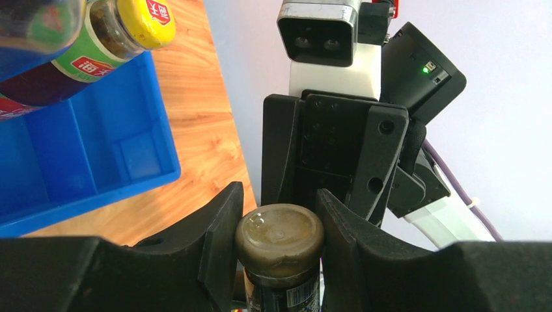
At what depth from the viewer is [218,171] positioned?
0.563 metres

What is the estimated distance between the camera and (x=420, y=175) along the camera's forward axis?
10.24 inches

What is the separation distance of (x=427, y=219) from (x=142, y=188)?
285 millimetres

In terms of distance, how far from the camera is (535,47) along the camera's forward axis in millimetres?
539

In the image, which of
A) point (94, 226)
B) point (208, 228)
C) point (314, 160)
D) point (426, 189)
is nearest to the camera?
point (208, 228)

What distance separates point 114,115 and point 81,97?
37 millimetres

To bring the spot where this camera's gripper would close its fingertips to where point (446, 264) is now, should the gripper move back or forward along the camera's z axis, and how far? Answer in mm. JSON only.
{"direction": "back", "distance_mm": 115}

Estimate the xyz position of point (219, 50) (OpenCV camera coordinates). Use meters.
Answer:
(-0.156, -0.276, 0.711)

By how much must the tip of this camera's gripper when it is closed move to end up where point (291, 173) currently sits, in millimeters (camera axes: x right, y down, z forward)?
(8, -9, 27)

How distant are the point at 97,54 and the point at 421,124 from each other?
0.242 meters

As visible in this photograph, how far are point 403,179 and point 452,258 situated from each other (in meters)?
0.227

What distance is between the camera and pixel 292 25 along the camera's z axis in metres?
0.149

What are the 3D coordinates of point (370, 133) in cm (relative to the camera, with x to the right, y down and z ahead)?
(5.0, -1.4, 15.6)

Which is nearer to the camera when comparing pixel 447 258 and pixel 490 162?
pixel 447 258

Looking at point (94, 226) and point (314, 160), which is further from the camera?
point (94, 226)

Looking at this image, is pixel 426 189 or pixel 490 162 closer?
pixel 426 189

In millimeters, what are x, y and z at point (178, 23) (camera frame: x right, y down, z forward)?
(-192, -254, 523)

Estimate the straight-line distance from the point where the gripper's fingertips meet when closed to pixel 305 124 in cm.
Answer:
5.5

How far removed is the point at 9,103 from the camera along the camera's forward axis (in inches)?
6.80

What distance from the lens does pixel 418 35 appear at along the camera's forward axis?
0.207 m

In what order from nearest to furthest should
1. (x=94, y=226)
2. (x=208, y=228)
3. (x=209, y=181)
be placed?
(x=208, y=228)
(x=94, y=226)
(x=209, y=181)

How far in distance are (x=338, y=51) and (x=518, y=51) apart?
60.2cm

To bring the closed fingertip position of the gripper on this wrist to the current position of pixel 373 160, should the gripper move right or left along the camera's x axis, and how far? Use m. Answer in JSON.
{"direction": "right", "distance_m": 0.052}

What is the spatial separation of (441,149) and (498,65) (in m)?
0.198

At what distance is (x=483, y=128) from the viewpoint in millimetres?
590

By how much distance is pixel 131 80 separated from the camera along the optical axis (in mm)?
304

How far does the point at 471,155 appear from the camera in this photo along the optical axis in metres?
0.608
